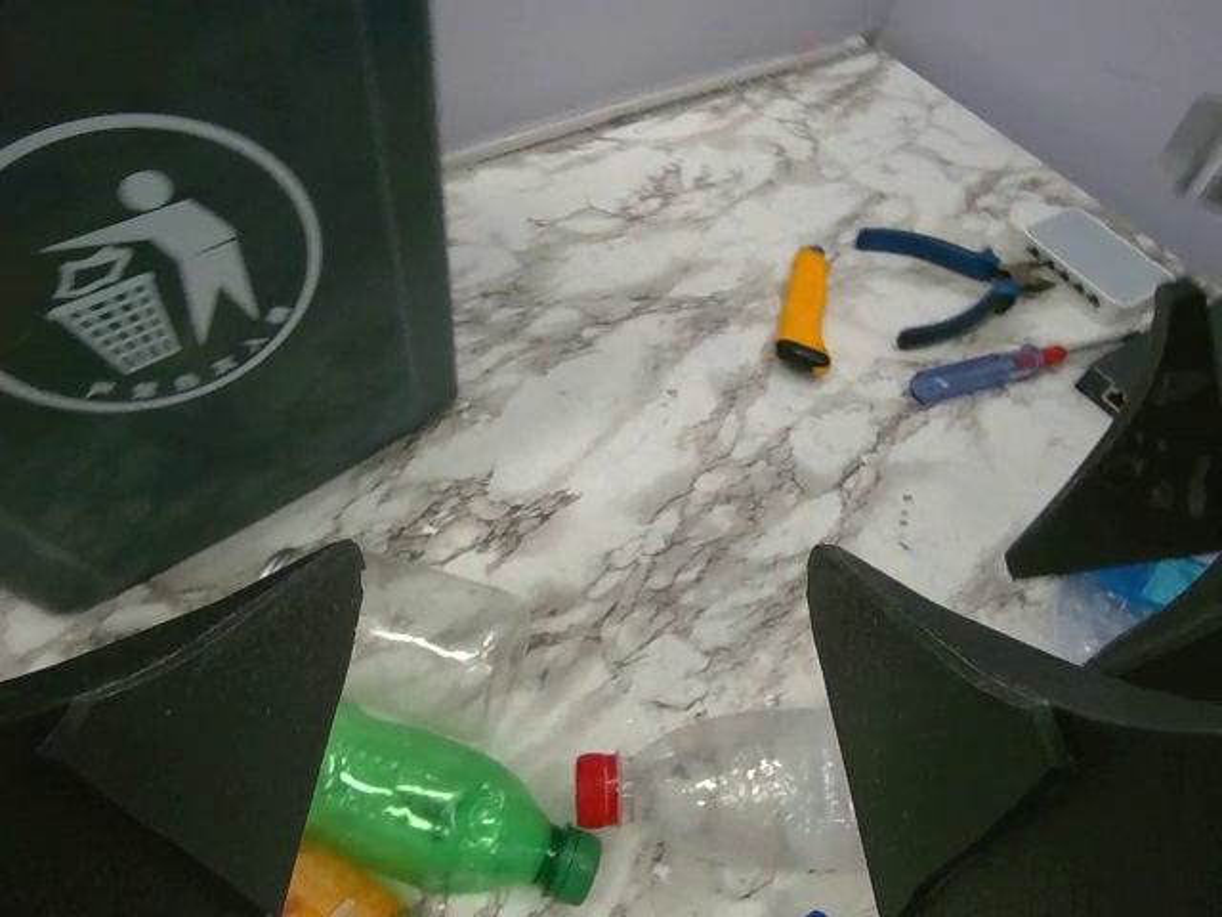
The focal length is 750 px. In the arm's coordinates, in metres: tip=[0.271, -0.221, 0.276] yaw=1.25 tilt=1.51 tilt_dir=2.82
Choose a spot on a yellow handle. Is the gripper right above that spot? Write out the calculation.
Yellow handle: at (799, 335)
Going straight down, the gripper lands at: (569, 810)
Gap right in the image ~ 0.146 m
Gap up in the image ~ 0.305 m
Image right, in the arm's axes = (cos(yaw), sin(yaw)) = (cos(1.25), sin(1.25)) = (0.315, 0.949)
Image up, in the arm's axes = (-sin(yaw), cos(yaw)) = (-0.949, 0.315)
Move = gap right * image right + gap up * image up = 0.146 * (0.315, 0.949) + 0.305 * (-0.949, 0.315) = (-0.243, 0.235) m
Target = tip + move = (0.271, -0.221) + (-0.243, 0.235) = (0.028, 0.014) m
Distance to move = sqrt((-0.243)**2 + 0.235**2) = 0.338 m
Lined up (within 0.02 m)? 0.338 >= 0.02, so no
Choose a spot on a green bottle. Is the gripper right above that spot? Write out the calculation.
Green bottle: at (409, 801)
Going straight down, the gripper lands at: (569, 810)
Gap right in the image ~ -0.067 m
Gap up in the image ~ -0.001 m
Image right, in the arm's axes = (cos(yaw), sin(yaw)) = (cos(1.25), sin(1.25)) = (0.315, 0.949)
Image up, in the arm's axes = (-sin(yaw), cos(yaw)) = (-0.949, 0.315)
Move = gap right * image right + gap up * image up = -0.067 * (0.315, 0.949) + (-0.001) * (-0.949, 0.315) = (-0.020, -0.064) m
Target = tip + move = (0.271, -0.221) + (-0.020, -0.064) = (0.251, -0.285) m
Distance to move = sqrt((-0.020)**2 + (-0.064)**2) = 0.067 m
Lined up (within 0.02 m)? 0.067 >= 0.02, so no
